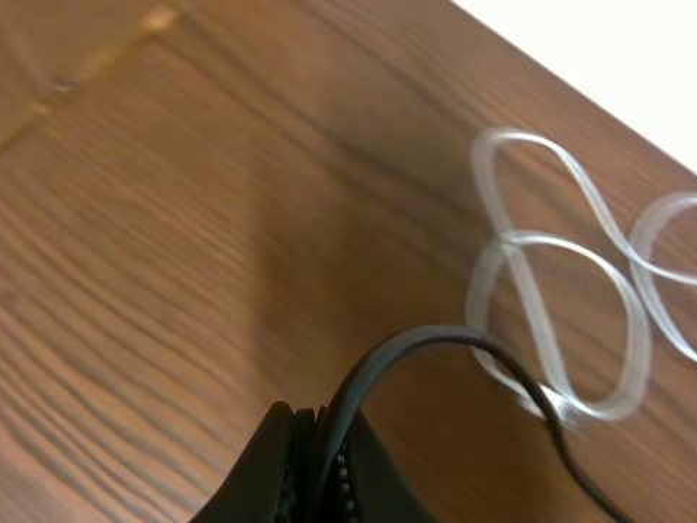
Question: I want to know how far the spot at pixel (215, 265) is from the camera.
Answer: 23 centimetres

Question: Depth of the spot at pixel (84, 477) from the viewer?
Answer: 19 centimetres

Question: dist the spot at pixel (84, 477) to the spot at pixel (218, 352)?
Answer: 7 centimetres

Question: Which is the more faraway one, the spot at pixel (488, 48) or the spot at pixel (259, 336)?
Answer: the spot at pixel (488, 48)

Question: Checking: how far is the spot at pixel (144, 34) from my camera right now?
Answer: 26 centimetres

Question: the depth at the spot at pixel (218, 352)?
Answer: 22 centimetres

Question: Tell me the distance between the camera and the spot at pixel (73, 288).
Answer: 21 centimetres

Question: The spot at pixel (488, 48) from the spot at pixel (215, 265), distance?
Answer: 22 centimetres

